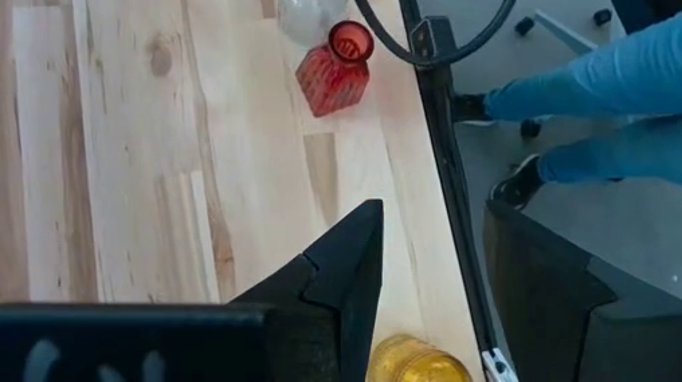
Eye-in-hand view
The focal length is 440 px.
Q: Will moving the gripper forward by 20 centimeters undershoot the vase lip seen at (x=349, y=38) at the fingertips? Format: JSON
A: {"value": true}
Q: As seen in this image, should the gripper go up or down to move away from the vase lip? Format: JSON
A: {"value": "down"}
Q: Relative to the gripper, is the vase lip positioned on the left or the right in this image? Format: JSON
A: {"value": "left"}
